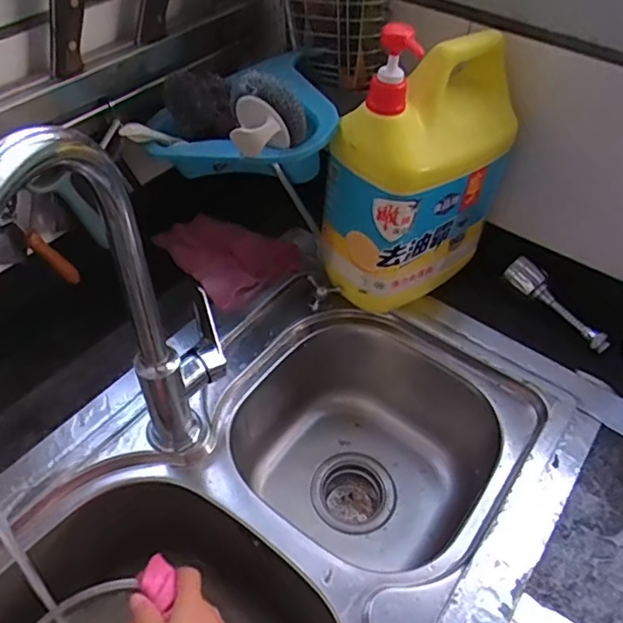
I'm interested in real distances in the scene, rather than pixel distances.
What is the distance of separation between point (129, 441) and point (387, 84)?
434 millimetres

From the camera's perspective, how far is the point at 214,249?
767mm

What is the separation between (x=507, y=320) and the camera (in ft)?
2.501

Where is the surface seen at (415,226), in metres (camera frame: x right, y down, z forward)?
(0.111, -0.091, 0.610)

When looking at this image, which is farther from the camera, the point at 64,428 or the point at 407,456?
the point at 407,456

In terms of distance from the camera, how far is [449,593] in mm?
504

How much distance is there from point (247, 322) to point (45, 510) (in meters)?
0.302

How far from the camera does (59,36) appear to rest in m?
0.551

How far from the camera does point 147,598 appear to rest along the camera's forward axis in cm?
52.3

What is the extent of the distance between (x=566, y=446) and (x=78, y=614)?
53.0 cm

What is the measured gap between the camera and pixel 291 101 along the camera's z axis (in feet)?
1.775

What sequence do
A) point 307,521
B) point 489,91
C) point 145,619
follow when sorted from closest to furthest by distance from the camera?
point 145,619 < point 489,91 < point 307,521

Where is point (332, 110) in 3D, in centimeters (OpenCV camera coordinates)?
(2.1, -20.7, 59.1)

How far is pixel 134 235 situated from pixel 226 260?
1.184ft

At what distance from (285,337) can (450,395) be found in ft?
0.735

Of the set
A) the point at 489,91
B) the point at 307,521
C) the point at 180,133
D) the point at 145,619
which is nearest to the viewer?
the point at 145,619

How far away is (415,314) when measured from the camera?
74.1 centimetres

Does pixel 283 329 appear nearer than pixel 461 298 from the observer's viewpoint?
Yes

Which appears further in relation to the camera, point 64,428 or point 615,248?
point 615,248

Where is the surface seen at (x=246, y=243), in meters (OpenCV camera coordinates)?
(-0.089, -0.092, 0.783)

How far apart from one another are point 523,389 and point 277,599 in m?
0.367

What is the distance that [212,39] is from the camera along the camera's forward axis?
0.699 meters

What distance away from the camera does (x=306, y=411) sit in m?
0.807
